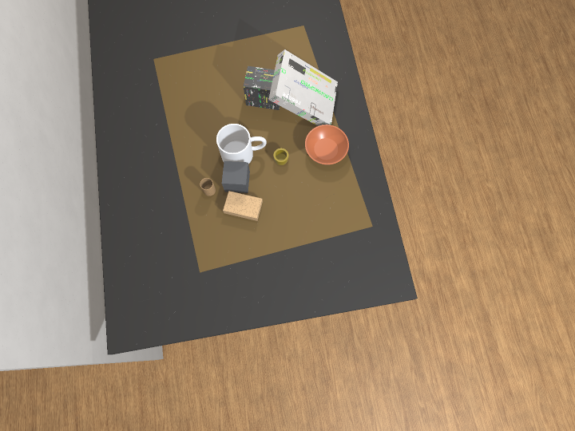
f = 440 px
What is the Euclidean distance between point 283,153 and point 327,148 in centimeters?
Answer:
11.1
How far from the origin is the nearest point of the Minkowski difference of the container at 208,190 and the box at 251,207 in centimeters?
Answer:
3.6
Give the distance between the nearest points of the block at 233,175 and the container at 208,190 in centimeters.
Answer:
2.3
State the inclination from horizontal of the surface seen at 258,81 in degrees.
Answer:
0
